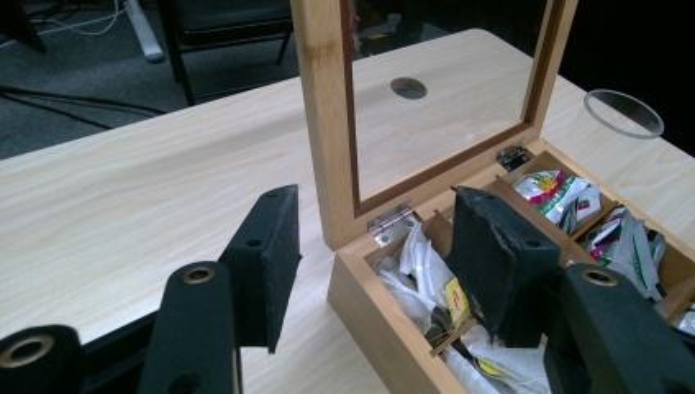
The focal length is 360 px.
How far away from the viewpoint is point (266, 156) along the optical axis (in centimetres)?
36.9

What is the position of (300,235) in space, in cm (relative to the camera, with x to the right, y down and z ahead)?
(-4.0, 3.5, 31.5)

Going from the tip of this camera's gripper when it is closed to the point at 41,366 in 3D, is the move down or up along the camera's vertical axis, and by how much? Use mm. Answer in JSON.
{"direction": "down", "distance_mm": 18}

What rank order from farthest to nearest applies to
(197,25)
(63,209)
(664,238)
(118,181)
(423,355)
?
(197,25), (118,181), (63,209), (664,238), (423,355)

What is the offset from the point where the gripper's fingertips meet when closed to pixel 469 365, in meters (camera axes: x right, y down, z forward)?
(0.057, 0.086, 0.081)

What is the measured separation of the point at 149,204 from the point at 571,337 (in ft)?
1.089

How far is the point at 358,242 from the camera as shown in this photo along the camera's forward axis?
0.229 metres

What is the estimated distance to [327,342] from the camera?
0.261 m

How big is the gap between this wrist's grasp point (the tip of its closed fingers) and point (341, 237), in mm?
113

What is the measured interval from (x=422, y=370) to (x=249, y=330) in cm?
13.8

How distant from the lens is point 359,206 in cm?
22.6

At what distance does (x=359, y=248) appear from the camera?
22.6 centimetres

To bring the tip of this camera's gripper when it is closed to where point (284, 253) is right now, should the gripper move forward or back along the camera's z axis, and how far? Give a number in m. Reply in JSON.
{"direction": "back", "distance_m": 0.021}

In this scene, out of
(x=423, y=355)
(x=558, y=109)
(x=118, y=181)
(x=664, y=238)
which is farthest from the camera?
(x=558, y=109)

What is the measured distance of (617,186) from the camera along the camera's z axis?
0.403m

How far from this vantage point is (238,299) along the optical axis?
0.252ft

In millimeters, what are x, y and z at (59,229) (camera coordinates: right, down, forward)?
(-236, 27, 291)

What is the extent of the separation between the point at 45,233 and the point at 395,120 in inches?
11.57

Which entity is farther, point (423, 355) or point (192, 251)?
point (192, 251)

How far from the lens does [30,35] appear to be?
1.206 metres

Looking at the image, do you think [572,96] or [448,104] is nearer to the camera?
[448,104]

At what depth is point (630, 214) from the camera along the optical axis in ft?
0.892

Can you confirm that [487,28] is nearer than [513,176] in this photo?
Yes

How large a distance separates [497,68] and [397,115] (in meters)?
0.097

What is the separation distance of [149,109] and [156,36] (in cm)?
49.2

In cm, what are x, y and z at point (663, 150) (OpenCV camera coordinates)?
(41.1, -6.0, 45.7)

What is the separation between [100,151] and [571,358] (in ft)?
1.332
